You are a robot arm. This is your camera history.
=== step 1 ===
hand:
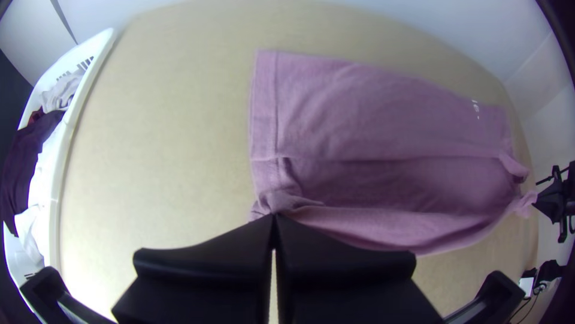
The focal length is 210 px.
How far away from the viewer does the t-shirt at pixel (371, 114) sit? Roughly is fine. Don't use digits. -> twenty-one centimetres
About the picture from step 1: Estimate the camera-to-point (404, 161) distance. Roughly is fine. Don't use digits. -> twenty centimetres
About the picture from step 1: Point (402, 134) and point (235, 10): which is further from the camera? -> point (235, 10)
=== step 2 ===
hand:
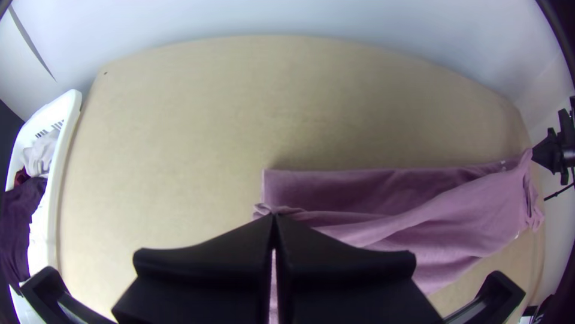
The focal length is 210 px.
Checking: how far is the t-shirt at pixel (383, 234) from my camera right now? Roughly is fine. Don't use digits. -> fourteen centimetres
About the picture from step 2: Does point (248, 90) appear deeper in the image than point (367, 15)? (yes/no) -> no
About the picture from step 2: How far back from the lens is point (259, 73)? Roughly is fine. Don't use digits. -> twenty-two centimetres
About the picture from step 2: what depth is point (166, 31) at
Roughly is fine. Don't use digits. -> thirty centimetres
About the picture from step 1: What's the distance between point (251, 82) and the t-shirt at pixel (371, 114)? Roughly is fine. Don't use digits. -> fourteen centimetres
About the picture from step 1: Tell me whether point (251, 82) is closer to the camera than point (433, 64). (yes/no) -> yes
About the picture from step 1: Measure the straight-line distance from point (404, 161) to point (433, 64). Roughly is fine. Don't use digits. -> twenty-seven centimetres
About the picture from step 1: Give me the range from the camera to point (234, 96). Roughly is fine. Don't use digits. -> twenty-one centimetres
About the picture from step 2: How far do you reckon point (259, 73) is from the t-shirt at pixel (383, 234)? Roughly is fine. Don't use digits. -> twenty centimetres
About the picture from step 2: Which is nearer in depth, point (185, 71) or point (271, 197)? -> point (271, 197)
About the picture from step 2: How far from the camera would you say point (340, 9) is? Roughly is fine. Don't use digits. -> twenty-eight centimetres
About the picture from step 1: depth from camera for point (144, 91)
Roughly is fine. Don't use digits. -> twenty-one centimetres
